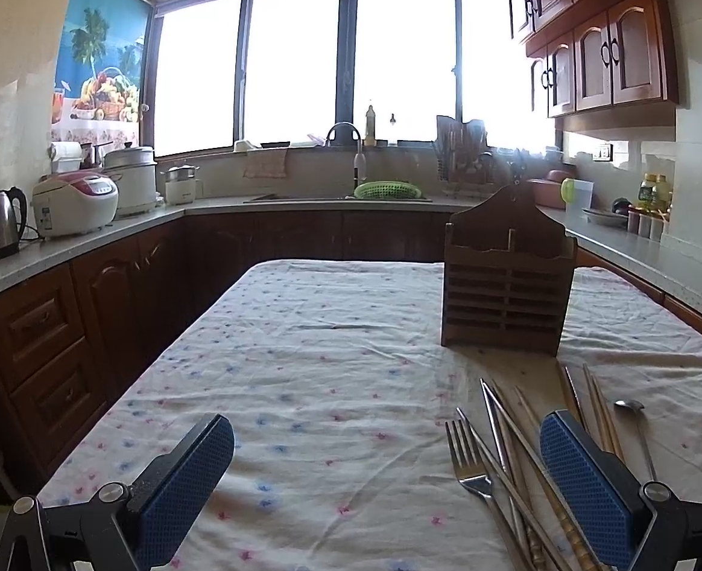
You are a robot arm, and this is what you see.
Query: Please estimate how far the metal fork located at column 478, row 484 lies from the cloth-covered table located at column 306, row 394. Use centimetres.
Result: 17.3 cm
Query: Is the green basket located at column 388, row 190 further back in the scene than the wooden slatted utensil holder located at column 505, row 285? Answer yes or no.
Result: Yes
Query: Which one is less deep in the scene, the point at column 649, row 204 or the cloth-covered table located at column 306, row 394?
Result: The cloth-covered table located at column 306, row 394
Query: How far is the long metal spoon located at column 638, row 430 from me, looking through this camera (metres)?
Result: 0.236 m
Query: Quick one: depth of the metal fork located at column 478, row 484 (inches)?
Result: 8.4 in
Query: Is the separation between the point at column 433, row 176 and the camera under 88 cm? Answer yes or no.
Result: No
